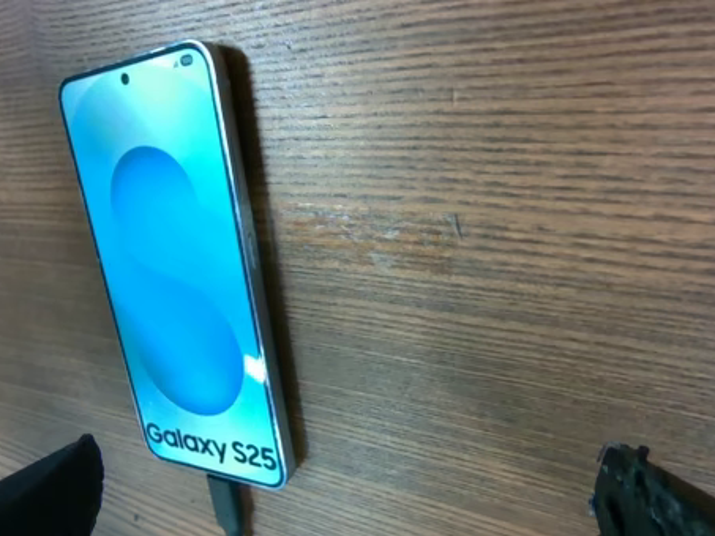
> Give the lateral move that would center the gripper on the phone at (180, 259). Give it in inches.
2.2 inches to the left or so.
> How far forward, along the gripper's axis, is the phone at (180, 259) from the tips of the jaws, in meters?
It's 0.080 meters.
